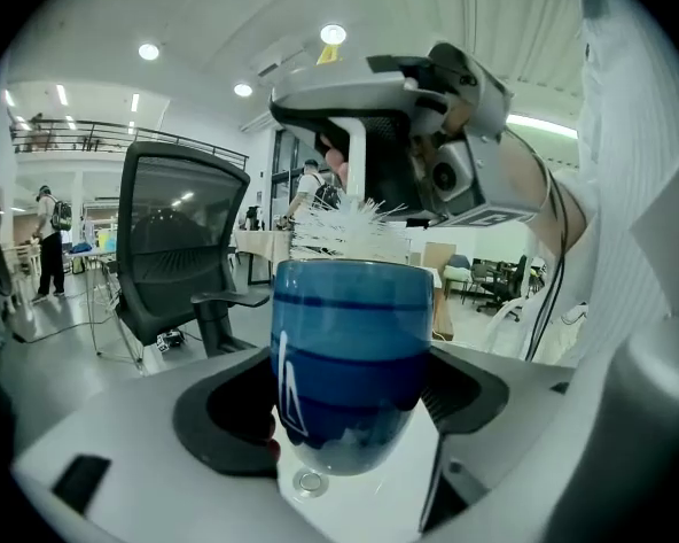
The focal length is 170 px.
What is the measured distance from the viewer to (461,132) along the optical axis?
0.076m

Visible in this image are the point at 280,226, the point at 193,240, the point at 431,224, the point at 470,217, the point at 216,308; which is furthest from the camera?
the point at 280,226

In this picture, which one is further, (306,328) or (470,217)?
(470,217)

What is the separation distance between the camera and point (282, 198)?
15.551 ft

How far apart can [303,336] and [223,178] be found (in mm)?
708

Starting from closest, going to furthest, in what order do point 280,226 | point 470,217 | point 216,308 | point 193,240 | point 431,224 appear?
1. point 470,217
2. point 431,224
3. point 216,308
4. point 193,240
5. point 280,226

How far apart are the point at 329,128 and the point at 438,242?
360.1 centimetres

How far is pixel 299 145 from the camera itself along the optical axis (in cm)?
436.3

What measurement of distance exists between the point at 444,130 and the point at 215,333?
0.299m

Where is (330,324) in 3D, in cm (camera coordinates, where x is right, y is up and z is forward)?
(-0.4, -2.2, 7.0)

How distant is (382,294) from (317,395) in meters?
0.056

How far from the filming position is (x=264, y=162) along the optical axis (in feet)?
14.887

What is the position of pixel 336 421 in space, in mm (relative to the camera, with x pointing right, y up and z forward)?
(-2, -73, 70)

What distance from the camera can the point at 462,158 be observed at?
7.4cm

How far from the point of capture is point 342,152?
0.348ft

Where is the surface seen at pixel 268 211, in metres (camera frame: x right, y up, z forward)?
(-2.125, 1.782, 4.832)

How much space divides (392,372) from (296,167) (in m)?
5.546

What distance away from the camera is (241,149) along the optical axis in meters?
4.502

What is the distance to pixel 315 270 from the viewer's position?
72 millimetres

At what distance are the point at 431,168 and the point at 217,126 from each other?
656.4 cm

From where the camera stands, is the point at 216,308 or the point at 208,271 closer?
the point at 216,308

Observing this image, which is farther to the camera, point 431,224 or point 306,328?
point 431,224

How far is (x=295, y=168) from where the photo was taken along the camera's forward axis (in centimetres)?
449.7
